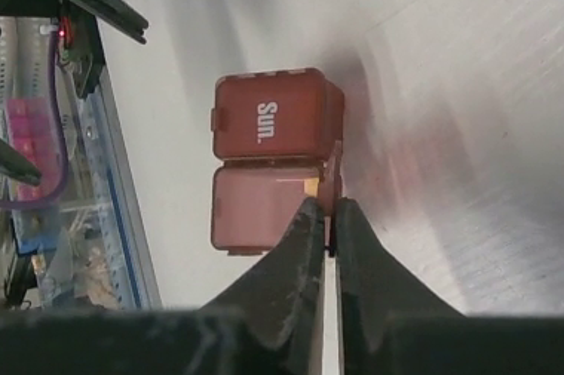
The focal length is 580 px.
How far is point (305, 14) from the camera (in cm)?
21.2
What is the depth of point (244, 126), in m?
0.186
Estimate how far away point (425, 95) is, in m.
0.166
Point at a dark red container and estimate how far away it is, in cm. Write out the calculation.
Location: (278, 114)
Edges: (213, 113), (342, 115)
Span in the image = sqrt((342 - 213)^2 + (115 - 113)^2) = 129 px
Physical span ≈ 4.3 cm
Distance from the camera = focal length * physical span / span in the image = 580 * 4.3 / 129 = 19.3 cm
